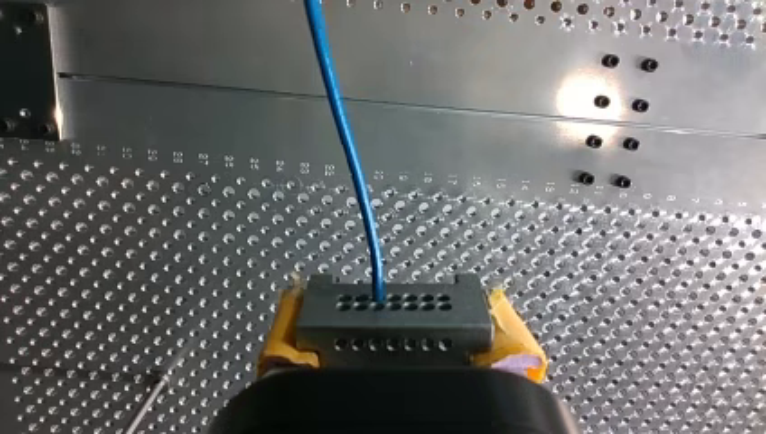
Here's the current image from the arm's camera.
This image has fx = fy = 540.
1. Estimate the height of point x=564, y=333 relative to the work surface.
approximately 0 cm
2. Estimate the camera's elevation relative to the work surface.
approximately 43 cm
